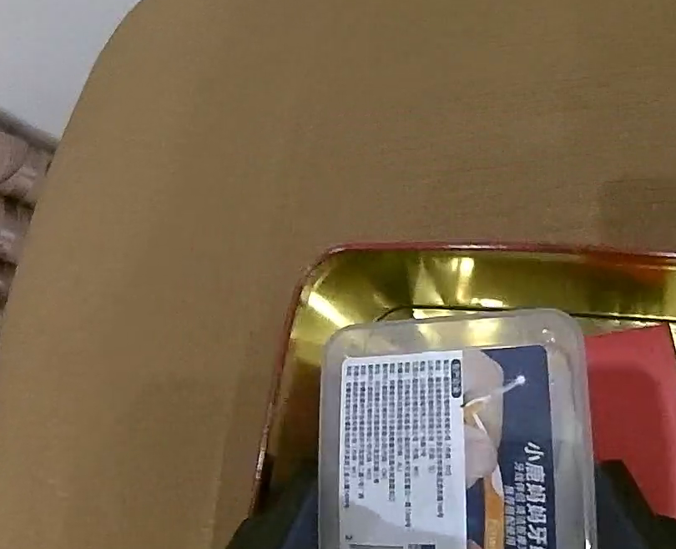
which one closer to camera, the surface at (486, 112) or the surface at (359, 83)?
The surface at (486, 112).
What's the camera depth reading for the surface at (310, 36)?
Approx. 10.5 in.
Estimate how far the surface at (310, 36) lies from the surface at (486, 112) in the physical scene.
Approx. 5.0 in.
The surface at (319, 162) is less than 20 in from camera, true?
Yes.
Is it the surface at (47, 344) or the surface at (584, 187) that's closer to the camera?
The surface at (584, 187).
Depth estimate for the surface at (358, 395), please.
Approx. 4.5 in.
